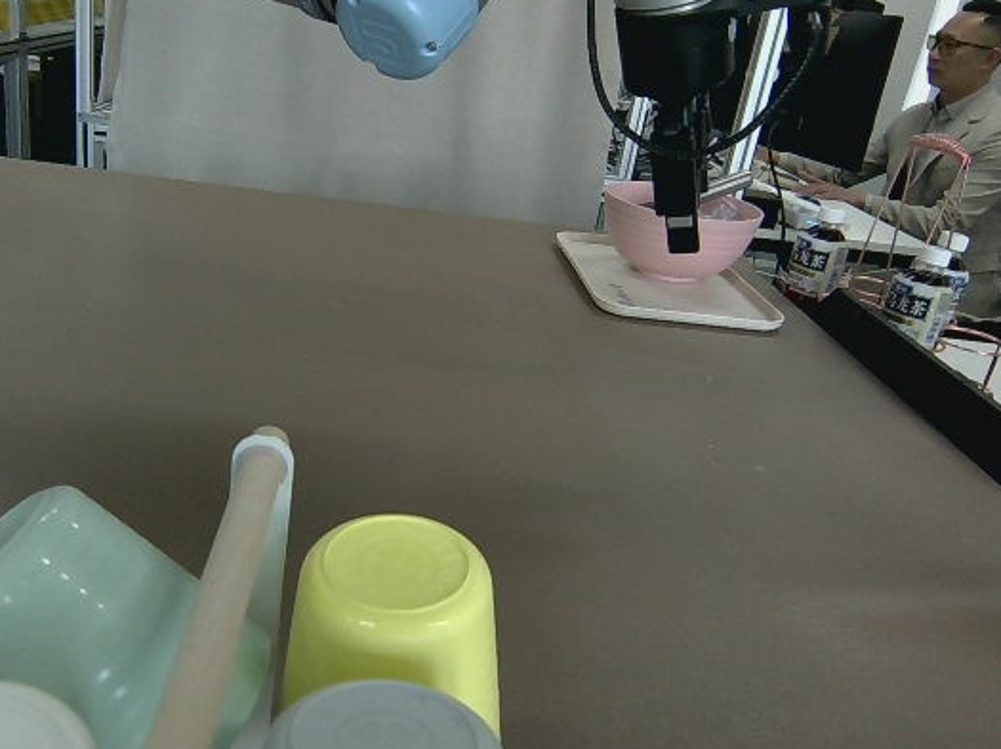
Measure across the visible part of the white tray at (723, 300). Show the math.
Actual size ~ 25.7 cm
Opposite edges: (572, 264), (782, 321)
Apparent size = sqrt((782 - 572)**2 + (321 - 264)**2) = 218 px
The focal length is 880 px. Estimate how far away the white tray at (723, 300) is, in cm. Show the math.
Depth = focal length * actual size / apparent size = 880 * 25.7 / 218 = 103.7 cm
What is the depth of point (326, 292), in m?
0.938
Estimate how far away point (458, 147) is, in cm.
189.8
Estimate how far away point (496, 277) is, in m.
1.056
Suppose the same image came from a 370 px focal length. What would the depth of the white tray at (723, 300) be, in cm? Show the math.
Depth = focal length * actual size / apparent size = 370 * 25.7 / 218 = 43.6 cm
